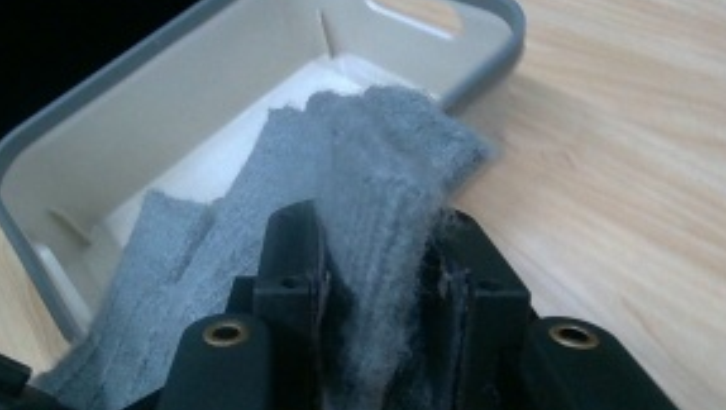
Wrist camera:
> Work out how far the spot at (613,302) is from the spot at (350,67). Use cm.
Somewhere around 24.5 cm.
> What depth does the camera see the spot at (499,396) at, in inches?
Looks like 3.1 in.
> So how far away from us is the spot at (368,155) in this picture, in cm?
Roughly 9.6 cm from the viewpoint.
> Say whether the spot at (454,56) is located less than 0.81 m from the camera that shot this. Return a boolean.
true
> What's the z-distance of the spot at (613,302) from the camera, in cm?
I'd estimate 27.5 cm.
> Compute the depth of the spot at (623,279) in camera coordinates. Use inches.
Maybe 11.1 in.
